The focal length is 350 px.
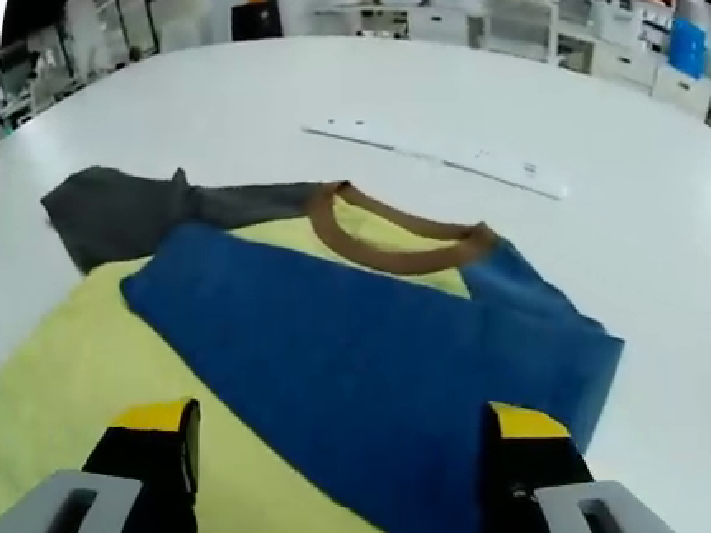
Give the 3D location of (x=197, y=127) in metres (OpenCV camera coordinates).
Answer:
(-0.223, -0.195, 0.432)

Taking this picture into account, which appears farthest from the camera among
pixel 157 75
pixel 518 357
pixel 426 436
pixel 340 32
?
pixel 340 32

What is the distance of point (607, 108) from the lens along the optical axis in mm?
442

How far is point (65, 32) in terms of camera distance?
9.519ft

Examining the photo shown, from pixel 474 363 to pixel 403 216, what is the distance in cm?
12.6

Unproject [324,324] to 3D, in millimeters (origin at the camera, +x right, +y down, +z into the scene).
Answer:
(-17, 32, 191)

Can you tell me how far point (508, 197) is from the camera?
27.2 cm

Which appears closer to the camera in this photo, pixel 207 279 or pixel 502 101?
pixel 207 279

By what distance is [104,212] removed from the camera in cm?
29.1

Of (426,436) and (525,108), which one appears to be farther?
(525,108)

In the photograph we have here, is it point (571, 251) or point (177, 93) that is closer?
point (571, 251)

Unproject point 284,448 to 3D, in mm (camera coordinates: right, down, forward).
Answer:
(-31, 84, 144)

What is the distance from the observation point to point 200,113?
481mm

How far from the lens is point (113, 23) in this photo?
345.7cm

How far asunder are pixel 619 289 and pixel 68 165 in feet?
2.343

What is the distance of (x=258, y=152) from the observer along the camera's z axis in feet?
1.158

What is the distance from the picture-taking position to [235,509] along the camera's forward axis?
0.400 feet

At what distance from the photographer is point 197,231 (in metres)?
0.255

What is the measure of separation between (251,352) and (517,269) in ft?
0.551

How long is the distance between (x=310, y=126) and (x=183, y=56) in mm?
1085

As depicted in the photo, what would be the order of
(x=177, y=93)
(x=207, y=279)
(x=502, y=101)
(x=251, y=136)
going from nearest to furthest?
(x=207, y=279) < (x=251, y=136) < (x=502, y=101) < (x=177, y=93)

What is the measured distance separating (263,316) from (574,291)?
19.8 centimetres

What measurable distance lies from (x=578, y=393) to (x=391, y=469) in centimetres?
10.1
